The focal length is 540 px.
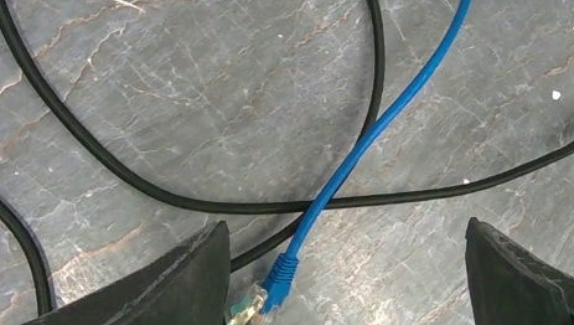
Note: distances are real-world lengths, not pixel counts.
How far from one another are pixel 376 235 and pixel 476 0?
173 mm

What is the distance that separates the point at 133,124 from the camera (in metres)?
0.30

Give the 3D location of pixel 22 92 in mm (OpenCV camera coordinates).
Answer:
(-131, -35, 287)

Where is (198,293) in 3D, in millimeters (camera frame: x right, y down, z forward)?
(-19, 28, 119)

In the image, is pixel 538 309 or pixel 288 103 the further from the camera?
pixel 288 103

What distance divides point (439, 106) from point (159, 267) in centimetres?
26.5

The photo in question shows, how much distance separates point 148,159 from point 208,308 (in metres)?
0.18

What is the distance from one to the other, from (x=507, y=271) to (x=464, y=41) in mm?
274

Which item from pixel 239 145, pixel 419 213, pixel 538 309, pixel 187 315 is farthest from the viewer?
pixel 419 213

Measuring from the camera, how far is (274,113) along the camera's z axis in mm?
315

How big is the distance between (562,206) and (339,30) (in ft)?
0.65

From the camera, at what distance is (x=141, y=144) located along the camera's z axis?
298 mm

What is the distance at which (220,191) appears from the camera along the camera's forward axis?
30.5cm

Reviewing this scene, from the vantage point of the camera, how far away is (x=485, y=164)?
343 millimetres

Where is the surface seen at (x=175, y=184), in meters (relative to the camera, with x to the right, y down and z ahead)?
(-0.059, 0.012, 0.300)

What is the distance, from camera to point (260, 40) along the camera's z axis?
0.32m

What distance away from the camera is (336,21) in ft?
1.07

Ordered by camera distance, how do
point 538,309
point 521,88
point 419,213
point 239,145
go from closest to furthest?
point 538,309 < point 239,145 < point 419,213 < point 521,88

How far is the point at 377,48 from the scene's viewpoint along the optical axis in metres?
0.32

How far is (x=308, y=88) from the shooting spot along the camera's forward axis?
320mm

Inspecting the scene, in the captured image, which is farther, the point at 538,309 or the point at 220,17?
the point at 220,17

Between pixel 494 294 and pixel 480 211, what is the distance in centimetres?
23.9

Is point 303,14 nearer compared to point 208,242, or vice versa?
point 208,242
